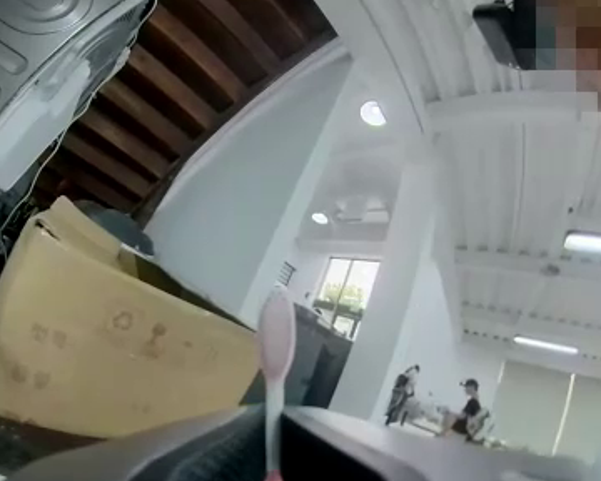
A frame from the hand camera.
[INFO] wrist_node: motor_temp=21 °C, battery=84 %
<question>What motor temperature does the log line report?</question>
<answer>21 °C</answer>
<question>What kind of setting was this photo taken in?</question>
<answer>Indoors, in a large white-walled room.</answer>
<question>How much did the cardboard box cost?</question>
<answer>Can't tell from the photo.</answer>
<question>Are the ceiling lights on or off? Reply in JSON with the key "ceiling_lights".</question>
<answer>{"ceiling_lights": "on"}</answer>
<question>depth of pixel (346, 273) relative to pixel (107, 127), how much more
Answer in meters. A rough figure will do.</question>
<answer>1.6</answer>
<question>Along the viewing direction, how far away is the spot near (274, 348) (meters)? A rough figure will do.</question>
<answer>0.1</answer>
